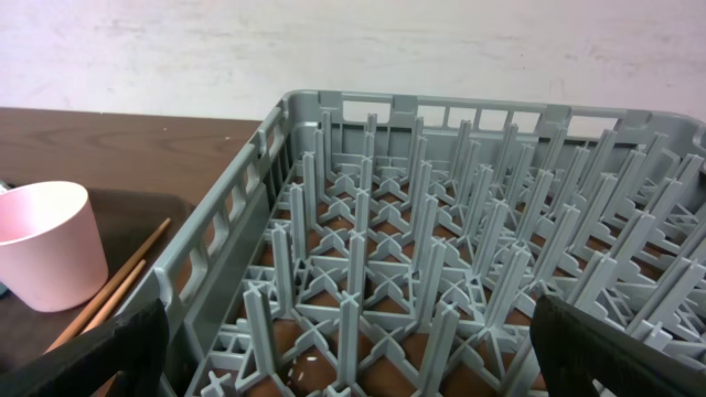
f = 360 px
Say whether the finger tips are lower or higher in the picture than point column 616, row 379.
The finger tips are higher in the picture.

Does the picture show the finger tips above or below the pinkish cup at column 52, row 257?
The finger tips appear below the pinkish cup at column 52, row 257 in the picture.

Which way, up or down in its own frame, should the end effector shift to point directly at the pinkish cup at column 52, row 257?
The gripper should go down.

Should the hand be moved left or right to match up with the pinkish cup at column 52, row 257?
It's left for the pinkish cup at column 52, row 257.

